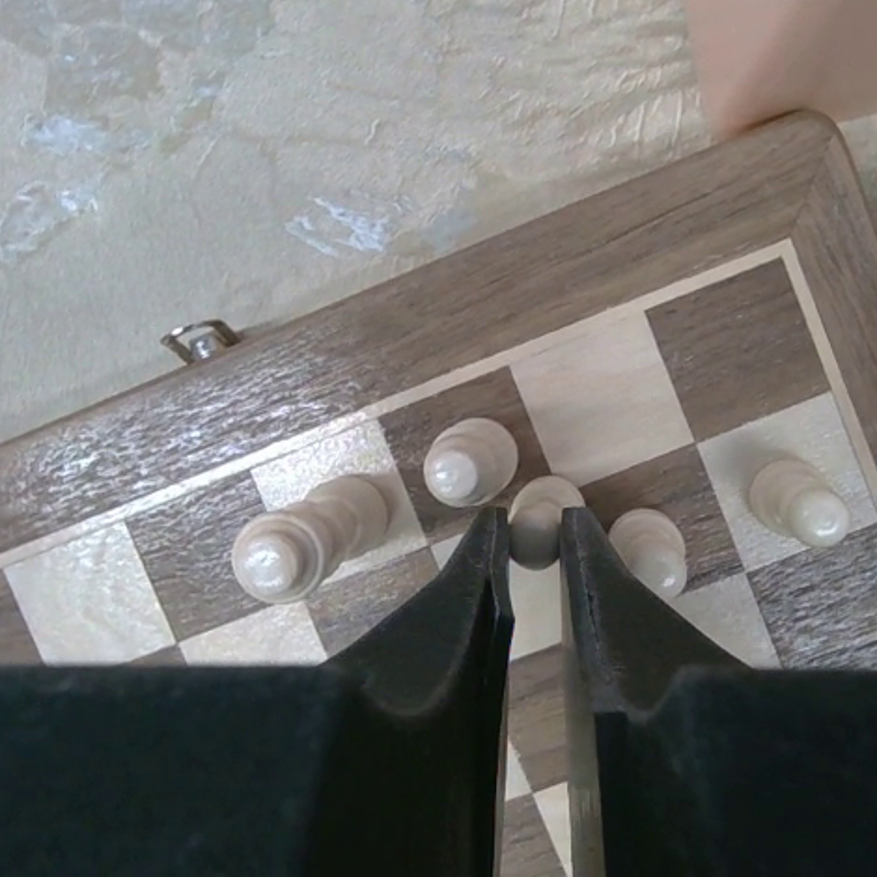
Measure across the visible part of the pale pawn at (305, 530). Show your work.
Physical size ≈ 1.3 cm
Edge pixels: (292, 505), (328, 575)
Size in pixels = √((328 − 292)² + (575 − 505)²) = 79 px
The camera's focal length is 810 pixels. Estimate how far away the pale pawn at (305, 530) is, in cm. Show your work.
Depth = focal length × physical size / size in pixels = 810 × 1.3 / 79 = 13.3 cm
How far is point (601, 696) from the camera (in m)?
0.066
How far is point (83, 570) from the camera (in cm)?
17.9
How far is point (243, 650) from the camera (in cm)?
17.9
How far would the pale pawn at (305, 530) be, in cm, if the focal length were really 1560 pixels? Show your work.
Depth = focal length × physical size / size in pixels = 1560 × 1.3 / 79 = 25.7 cm
